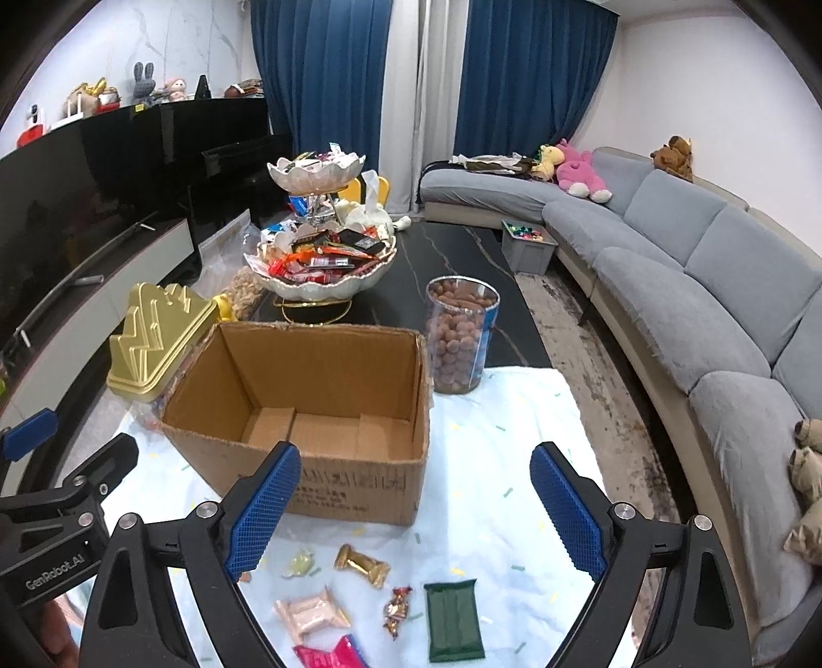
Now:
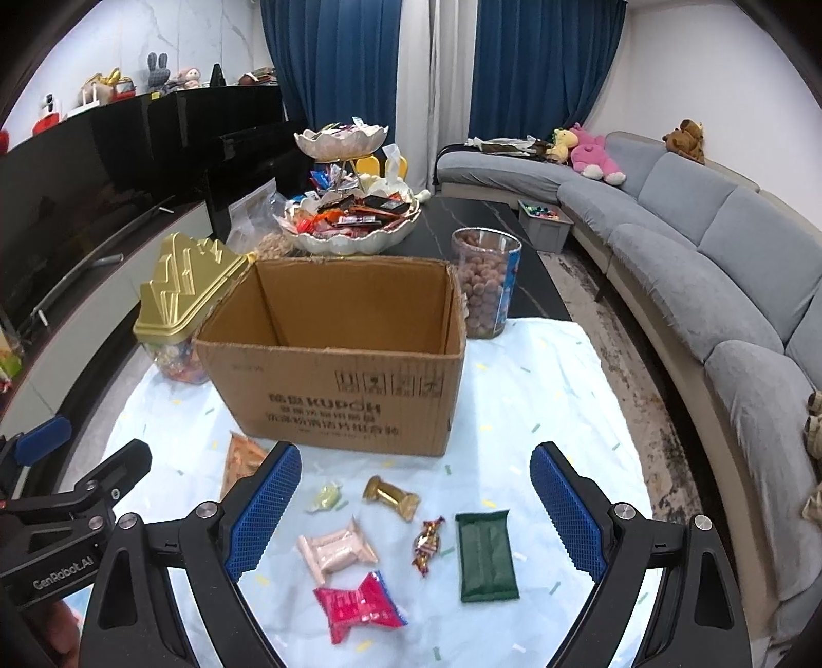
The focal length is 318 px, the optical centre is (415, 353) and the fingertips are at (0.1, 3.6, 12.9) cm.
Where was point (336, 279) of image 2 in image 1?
[302, 346]
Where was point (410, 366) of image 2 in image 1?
[371, 468]
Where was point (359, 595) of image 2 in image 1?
[333, 658]
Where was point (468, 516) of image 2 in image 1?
[435, 585]
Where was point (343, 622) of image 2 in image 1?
out of view
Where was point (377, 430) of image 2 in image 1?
[345, 507]
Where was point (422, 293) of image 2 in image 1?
[391, 361]
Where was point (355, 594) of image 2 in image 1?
[330, 657]
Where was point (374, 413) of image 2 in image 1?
[340, 497]
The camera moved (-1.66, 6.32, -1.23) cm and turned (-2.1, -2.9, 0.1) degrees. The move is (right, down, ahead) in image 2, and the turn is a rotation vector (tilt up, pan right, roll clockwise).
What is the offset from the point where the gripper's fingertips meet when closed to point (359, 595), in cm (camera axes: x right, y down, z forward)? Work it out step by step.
Match in image 1: (333, 658)
Lens distortion: too large to triangulate
Depth ≈ 19.5 cm
Right of the camera ≈ -4.5 cm
Down from the camera ≈ 19.2 cm
Offset = (right, down, depth) - fingertips = (-4.5, 19.2, 19.5) - (0.1, 3.6, 12.9) = (-4.6, 15.6, 6.6) cm
Is that point where the fingertips would close? no
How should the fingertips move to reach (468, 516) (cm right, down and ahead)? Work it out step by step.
Match in image 1: (435, 585)
Lens distortion: too large to triangulate
Depth ≈ 26.5 cm
Right of the camera ≈ 4.9 cm
Down from the camera ≈ 15.1 cm
Offset = (right, down, depth) - fingertips = (4.9, 15.1, 26.5) - (0.1, 3.6, 12.9) = (4.8, 11.5, 13.6) cm
Is that point where the fingertips would close? no
